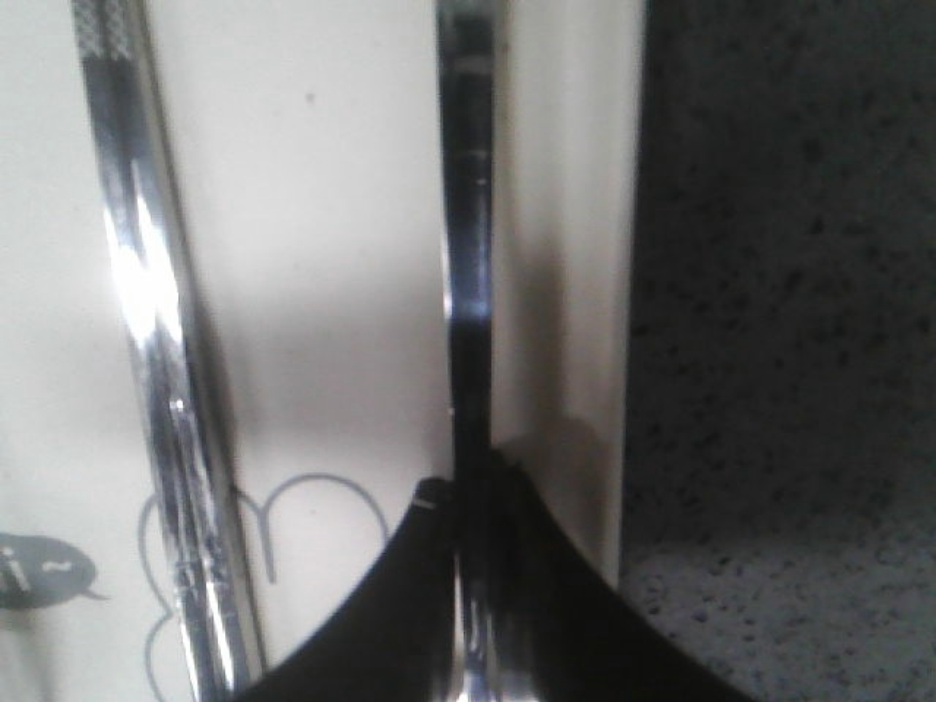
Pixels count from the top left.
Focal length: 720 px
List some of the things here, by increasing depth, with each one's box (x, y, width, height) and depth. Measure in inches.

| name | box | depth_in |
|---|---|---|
| silver metal chopstick | [436, 0, 64, 702] | 3.9 |
| white tray | [0, 0, 642, 702] | 4.2 |
| silver metal chopstick | [72, 0, 187, 702] | 4.5 |

